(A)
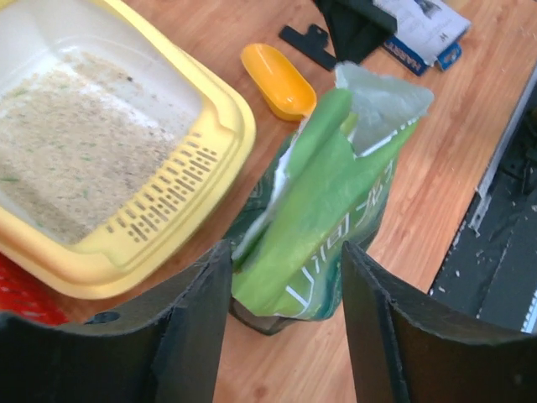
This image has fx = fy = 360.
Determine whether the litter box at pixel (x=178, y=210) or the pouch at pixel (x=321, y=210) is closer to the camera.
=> The pouch
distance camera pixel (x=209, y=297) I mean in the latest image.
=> Roughly 10.4 centimeters
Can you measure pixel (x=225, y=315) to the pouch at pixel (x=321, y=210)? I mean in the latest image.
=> Roughly 13.0 centimeters
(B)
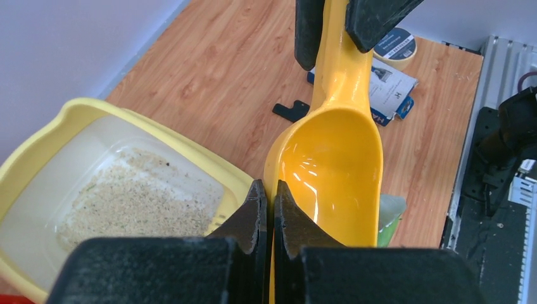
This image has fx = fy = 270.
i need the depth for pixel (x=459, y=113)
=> Roughly 54.8 centimeters
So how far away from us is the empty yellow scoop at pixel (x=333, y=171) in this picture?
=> Roughly 15.2 centimeters
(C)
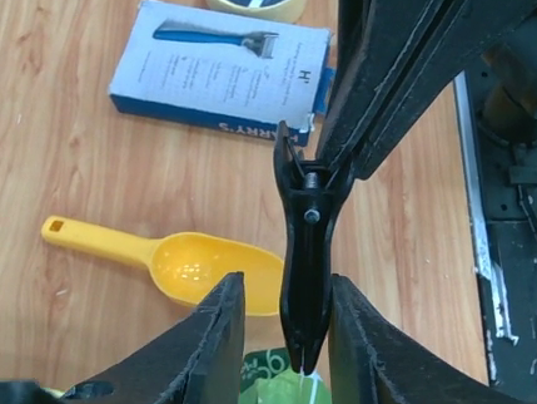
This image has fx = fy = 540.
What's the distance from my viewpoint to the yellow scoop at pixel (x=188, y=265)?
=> Roughly 45.0 centimeters
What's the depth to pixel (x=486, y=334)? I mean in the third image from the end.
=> Roughly 6.2 centimeters
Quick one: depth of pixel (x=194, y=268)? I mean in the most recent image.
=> Roughly 45.1 centimeters
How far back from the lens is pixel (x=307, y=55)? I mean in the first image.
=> Roughly 54.5 centimeters
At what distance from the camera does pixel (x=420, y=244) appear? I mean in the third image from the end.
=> Roughly 45.9 centimeters
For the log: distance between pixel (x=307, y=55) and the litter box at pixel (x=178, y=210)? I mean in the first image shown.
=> Roughly 32.4 centimeters
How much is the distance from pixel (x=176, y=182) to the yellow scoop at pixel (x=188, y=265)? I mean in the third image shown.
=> Roughly 9.3 centimeters
